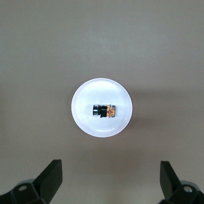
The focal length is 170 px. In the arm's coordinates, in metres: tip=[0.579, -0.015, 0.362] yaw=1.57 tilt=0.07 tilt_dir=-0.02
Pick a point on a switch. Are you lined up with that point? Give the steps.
Switch: at (105, 111)
Spot straight below the gripper: (119, 101)
Error right in the image ≈ -0.041 m
Error up in the image ≈ -0.024 m
Image right, in the arm's axes = (cos(yaw), sin(yaw)) = (cos(1.57), sin(1.57)) = (0.001, 1.000)
Image up, in the arm's axes = (-sin(yaw), cos(yaw)) = (-1.000, 0.001)
Move = error right × image right + error up × image up = -0.041 × (0.001, 1.000) + (-0.024) × (-1.000, 0.001) = (0.024, -0.041) m
Target = tip + move = (0.579, -0.015) + (0.024, -0.041) = (0.603, -0.056) m
Length of the move = √(0.024² + (-0.041)²) = 0.048 m
Lined up (within 0.02 m)? 0.048 ≥ 0.02, so no
